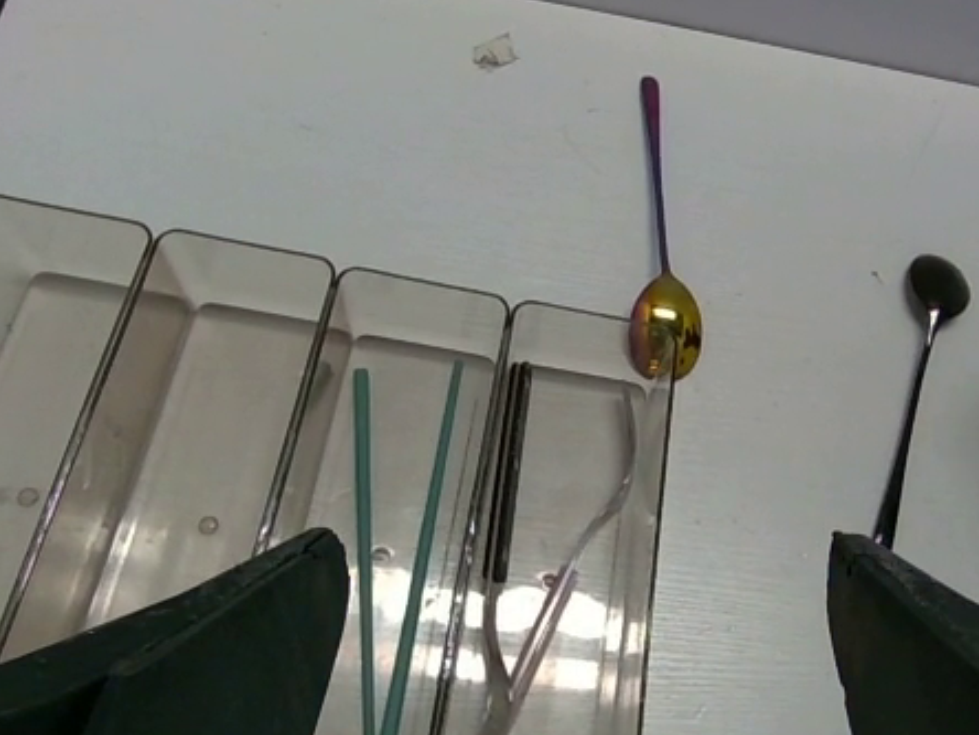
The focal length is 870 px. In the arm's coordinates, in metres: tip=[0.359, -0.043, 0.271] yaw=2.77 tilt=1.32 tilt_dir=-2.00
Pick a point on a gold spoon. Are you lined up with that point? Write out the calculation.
Gold spoon: at (666, 325)
Going straight down, the gripper lands at: (480, 730)
Error right in the image ≈ 0.082 m
Error up in the image ≈ 0.203 m
Image right, in the arm's axes = (cos(yaw), sin(yaw)) = (cos(2.77), sin(2.77)) = (-0.932, 0.363)
Image up, in the arm's axes = (-sin(yaw), cos(yaw)) = (-0.363, -0.932)
Move = error right × image right + error up × image up = 0.082 × (-0.932, 0.363) + 0.203 × (-0.363, -0.932) = (-0.150, -0.159) m
New position = tip + move = (0.359, -0.043) + (-0.150, -0.159) = (0.209, -0.202) m
Length of the move = √((-0.150)² + (-0.159)²) = 0.219 m
Lined up (within 0.02 m)? 0.219 ≥ 0.02, so no
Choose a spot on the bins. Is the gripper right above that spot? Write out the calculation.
Bins: at (153, 248)
Going straight down, the gripper lands at: (480, 730)
Error right in the image ≈ -0.158 m
Error up in the image ≈ 0.188 m
Image right, in the arm's axes = (cos(yaw), sin(yaw)) = (cos(2.77), sin(2.77)) = (-0.932, 0.363)
Image up, in the arm's axes = (-sin(yaw), cos(yaw)) = (-0.363, -0.932)
Move = error right × image right + error up × image up = -0.158 × (-0.932, 0.363) + 0.188 × (-0.363, -0.932) = (0.079, -0.233) m
New position = tip + move = (0.359, -0.043) + (0.079, -0.233) = (0.438, -0.276) m
Length of the move = √(0.079² + (-0.233)²) = 0.246 m
Lined up (within 0.02 m)? 0.246 ≥ 0.02, so no
